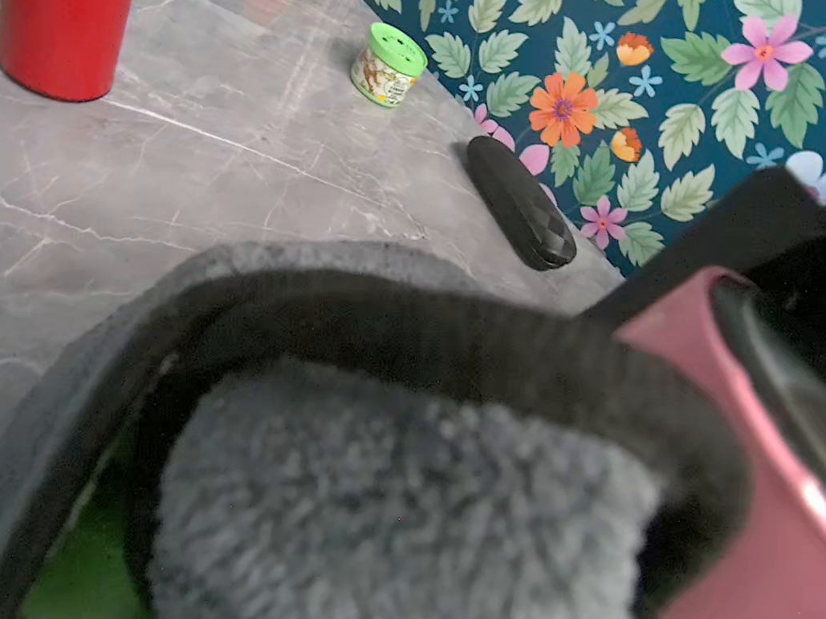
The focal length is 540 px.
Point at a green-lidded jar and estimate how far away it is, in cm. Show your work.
Location: (391, 63)
Opposite edges: (363, 50), (414, 83)
Span in pixels = √((414 − 363)² + (83 − 50)²) = 61 px
True span ≈ 5.8 cm
Depth = focal length × true span ÷ span in pixels = 540 × 5.8 ÷ 61 = 51.3 cm
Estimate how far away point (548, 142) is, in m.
0.702
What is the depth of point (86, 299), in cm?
26.6
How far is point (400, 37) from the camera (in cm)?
56.9
